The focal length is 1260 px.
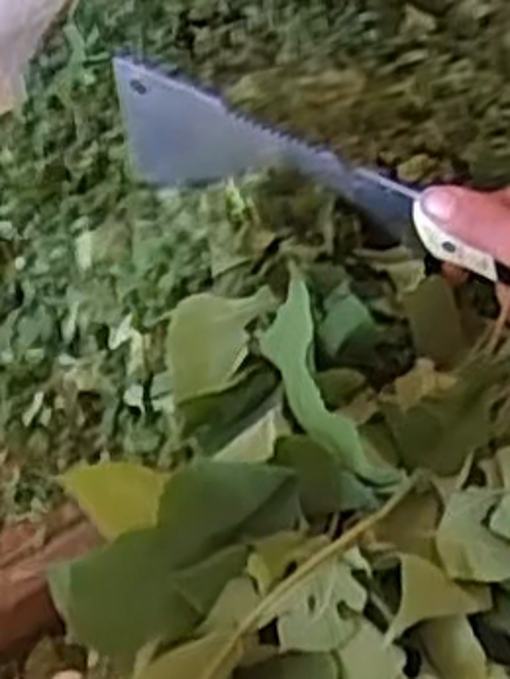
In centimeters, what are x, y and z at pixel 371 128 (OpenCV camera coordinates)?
(6.1, -10.9, 67.6)

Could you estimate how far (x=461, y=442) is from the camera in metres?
0.566

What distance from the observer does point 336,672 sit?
0.522m

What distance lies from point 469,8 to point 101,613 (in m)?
0.481

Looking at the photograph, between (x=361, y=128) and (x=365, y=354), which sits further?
(x=361, y=128)

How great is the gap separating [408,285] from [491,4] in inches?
11.24

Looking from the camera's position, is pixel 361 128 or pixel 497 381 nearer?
pixel 497 381

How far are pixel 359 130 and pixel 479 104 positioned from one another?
0.066m

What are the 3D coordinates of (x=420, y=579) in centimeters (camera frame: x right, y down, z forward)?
(6.8, 9.9, 51.4)

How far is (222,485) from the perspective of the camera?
510 millimetres

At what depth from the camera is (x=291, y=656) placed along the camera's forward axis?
1.754 ft

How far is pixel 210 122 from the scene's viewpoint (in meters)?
0.640

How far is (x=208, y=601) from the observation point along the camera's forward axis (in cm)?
52.1

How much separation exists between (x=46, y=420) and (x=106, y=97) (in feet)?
0.790

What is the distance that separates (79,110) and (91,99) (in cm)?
1.1

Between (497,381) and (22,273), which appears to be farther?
(22,273)

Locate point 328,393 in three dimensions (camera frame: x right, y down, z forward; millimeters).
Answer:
(33, 25, 576)

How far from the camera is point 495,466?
54.3 cm

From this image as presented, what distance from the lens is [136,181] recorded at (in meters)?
0.719

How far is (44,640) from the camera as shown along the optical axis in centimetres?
60.5

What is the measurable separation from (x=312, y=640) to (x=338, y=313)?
0.153 meters
